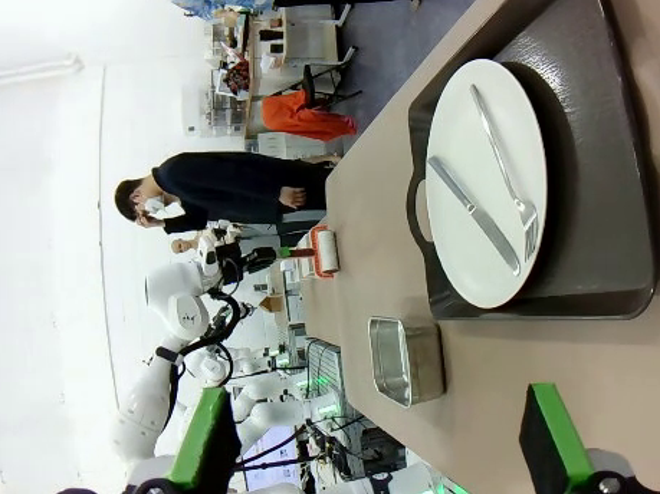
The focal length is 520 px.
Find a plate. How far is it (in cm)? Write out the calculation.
Position in the image: (489, 181)
Edges: (486, 59), (486, 308)
Apparent size = 308 - 59 = 249 px
Actual size ≈ 25.6 cm
Distance from the camera = focal length * actual size / apparent size = 520 * 25.6 / 249 = 53.5 cm
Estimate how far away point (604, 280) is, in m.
0.391
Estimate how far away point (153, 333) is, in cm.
409.5
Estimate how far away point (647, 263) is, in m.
0.343
